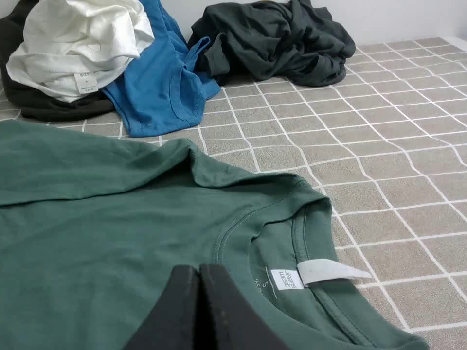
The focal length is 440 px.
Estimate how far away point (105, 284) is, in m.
0.329
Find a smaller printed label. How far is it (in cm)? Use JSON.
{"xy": [287, 279], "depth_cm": 31.4}
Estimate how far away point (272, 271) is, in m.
0.322
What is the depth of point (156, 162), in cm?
44.4
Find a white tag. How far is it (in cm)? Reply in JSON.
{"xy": [331, 271], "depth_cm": 31.0}
